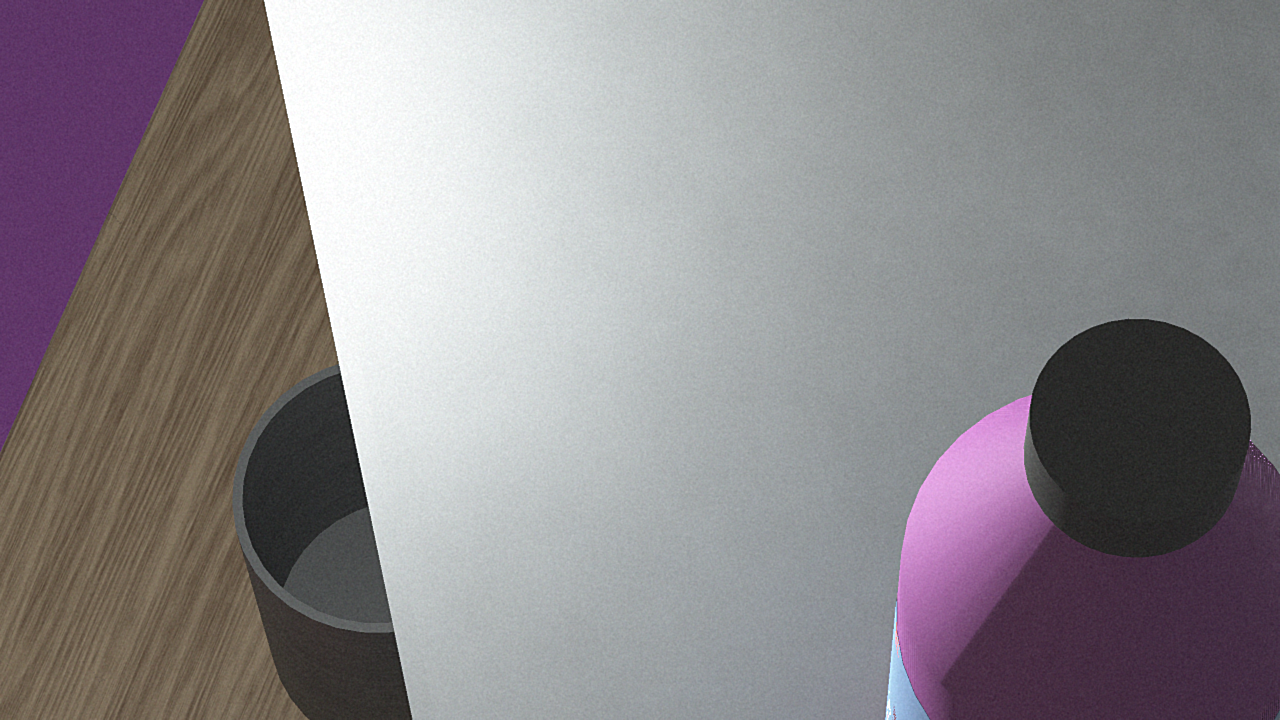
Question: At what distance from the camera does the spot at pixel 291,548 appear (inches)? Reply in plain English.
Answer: 55.2 inches from the camera.

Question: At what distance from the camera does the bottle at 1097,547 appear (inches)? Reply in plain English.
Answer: 23.4 inches from the camera.

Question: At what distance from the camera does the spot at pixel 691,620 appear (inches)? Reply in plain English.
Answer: 30.7 inches from the camera.

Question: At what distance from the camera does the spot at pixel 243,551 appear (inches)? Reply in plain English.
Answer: 51.2 inches from the camera.

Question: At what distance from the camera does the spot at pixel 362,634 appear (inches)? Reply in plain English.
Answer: 50.8 inches from the camera.

